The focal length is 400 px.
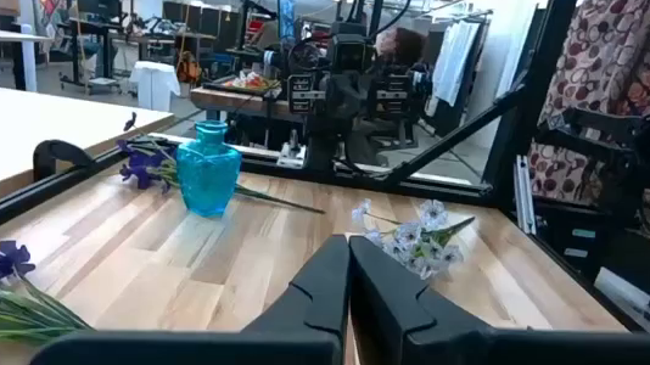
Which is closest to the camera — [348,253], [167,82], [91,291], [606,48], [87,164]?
[348,253]

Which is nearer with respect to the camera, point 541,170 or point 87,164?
point 87,164

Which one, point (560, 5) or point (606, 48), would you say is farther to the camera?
point (606, 48)

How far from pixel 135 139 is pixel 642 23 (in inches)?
122.88

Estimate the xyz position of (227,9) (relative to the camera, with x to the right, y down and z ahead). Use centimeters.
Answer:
(-117.2, -206.9, 468.3)

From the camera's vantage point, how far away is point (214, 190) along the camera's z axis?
1.729 ft

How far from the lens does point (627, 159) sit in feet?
2.415

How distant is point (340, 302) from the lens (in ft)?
0.223

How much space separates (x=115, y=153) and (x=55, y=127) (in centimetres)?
25.8

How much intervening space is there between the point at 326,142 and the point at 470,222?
0.294 meters

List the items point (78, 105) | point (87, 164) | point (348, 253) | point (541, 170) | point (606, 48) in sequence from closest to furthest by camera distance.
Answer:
point (348, 253) < point (87, 164) < point (78, 105) < point (606, 48) < point (541, 170)

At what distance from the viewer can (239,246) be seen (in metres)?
0.488

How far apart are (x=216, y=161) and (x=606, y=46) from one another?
3282mm

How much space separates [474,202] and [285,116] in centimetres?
111.3

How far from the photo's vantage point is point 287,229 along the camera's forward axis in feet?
1.816

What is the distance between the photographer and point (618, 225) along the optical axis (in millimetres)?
782

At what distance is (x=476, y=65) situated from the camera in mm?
5288

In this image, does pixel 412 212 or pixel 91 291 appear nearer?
pixel 91 291

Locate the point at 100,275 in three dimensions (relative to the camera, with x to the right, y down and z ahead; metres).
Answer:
(-0.225, 0.093, 0.386)

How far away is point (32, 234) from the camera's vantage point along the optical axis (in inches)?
17.22

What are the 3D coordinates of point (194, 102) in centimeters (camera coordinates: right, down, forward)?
(-57.2, -34.8, 171.0)

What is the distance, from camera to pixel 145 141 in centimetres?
77.7

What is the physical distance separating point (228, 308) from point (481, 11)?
214.28 inches
